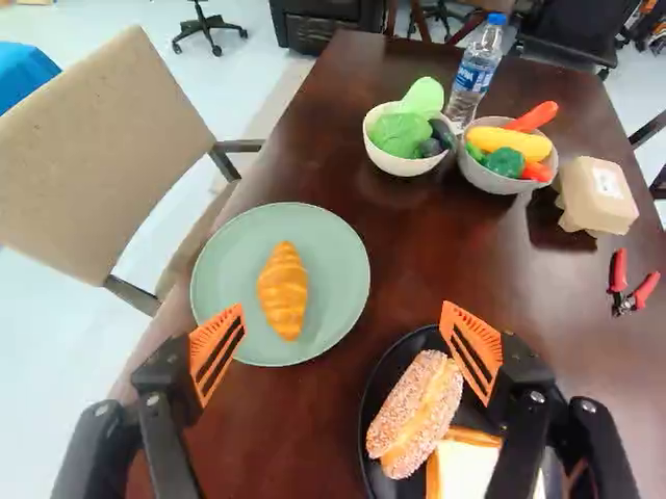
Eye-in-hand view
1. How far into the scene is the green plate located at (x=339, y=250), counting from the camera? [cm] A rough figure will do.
40 cm
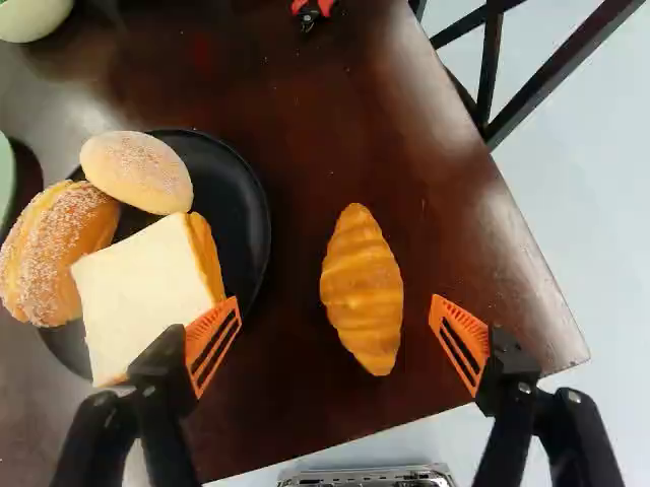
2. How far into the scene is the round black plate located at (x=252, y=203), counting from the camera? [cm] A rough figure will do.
24 cm
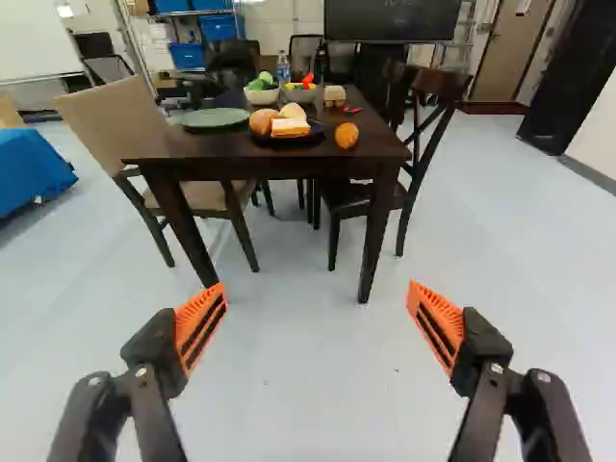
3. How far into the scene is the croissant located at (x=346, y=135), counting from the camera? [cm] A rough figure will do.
65 cm
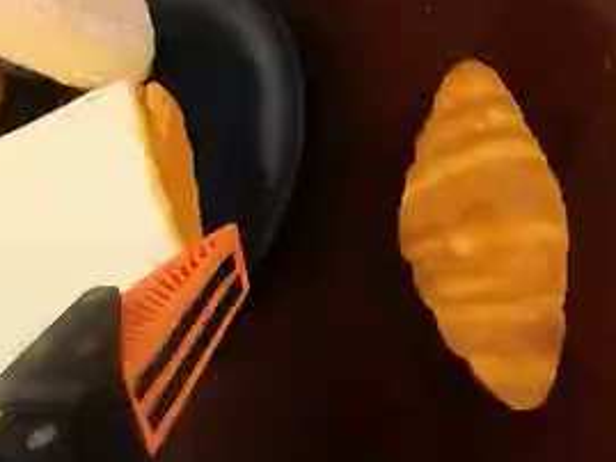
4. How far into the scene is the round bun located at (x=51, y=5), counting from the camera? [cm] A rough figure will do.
27 cm
